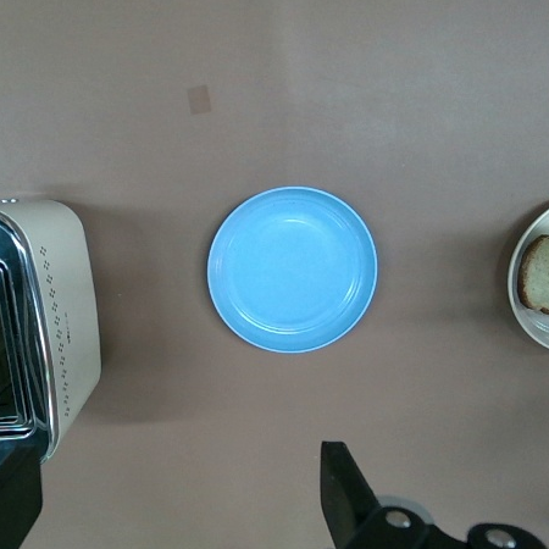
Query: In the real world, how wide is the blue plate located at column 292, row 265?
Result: approx. 19.9 centimetres
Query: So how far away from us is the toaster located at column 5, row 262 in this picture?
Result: approx. 39.5 centimetres
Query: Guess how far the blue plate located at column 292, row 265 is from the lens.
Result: approx. 56.8 centimetres
